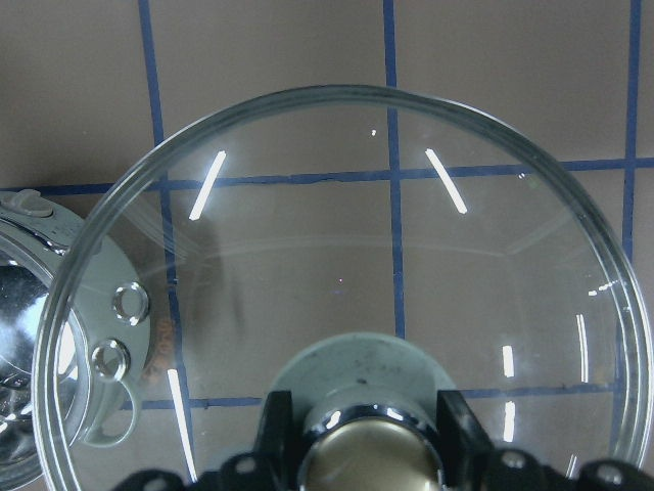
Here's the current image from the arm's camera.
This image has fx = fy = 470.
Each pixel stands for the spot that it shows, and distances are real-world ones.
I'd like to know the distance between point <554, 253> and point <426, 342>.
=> 157 millimetres.
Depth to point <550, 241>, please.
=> 472 millimetres.
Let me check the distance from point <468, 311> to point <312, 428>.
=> 397 millimetres.
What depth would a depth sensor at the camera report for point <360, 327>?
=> 504 millimetres.
